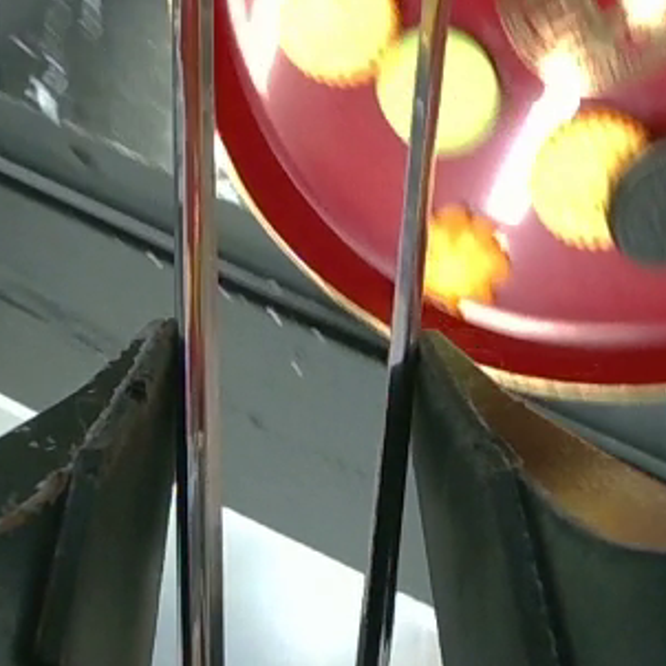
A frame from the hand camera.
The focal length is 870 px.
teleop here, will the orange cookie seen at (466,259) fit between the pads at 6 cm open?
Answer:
Yes.
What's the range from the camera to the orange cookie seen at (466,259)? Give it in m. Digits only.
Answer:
0.342
